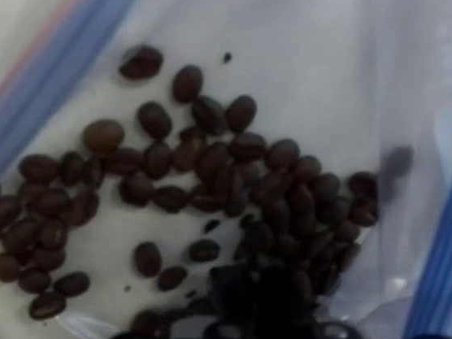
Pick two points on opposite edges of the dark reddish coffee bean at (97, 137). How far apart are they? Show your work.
Actual size ≈ 1.1 cm
Opposite edges: (81, 137), (123, 137)
Apparent size = 123 - 81 = 42 px
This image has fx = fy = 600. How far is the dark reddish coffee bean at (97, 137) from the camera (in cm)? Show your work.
Depth = focal length * actual size / apparent size = 600 * 1.1 / 42 = 15.7 cm
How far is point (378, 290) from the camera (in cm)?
19.8
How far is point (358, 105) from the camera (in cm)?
16.9
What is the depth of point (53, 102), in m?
0.148
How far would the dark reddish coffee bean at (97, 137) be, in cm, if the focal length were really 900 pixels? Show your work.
Depth = focal length * actual size / apparent size = 900 * 1.1 / 42 = 23.6 cm
